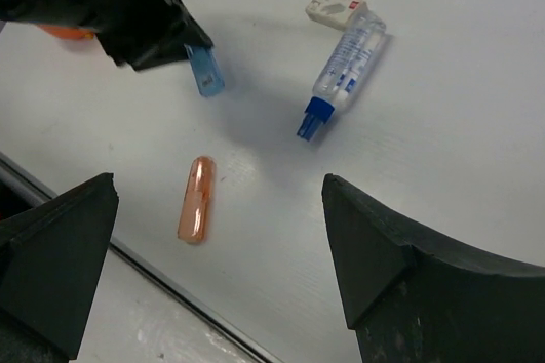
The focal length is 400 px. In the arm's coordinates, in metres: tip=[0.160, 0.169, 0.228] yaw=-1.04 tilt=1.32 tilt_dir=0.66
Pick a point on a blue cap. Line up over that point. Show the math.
Blue cap: at (319, 110)
Going straight down, the gripper lands at: (350, 252)
Error right in the image ~ -0.009 m
Error up in the image ~ 0.120 m
Image right, in the arm's axes = (cos(yaw), sin(yaw)) = (cos(-1.04), sin(-1.04)) = (0.506, -0.862)
Image up, in the arm's axes = (-sin(yaw), cos(yaw)) = (0.862, 0.506)
Move = error right * image right + error up * image up = -0.009 * (0.506, -0.862) + 0.120 * (0.862, 0.506) = (0.099, 0.068) m
Goal = tip + move = (0.160, 0.169) + (0.099, 0.068) = (0.259, 0.237) m
Distance to move = sqrt(0.099**2 + 0.068**2) = 0.120 m
Lined up to begin with (within 0.02 m)? 0.120 >= 0.02, so no
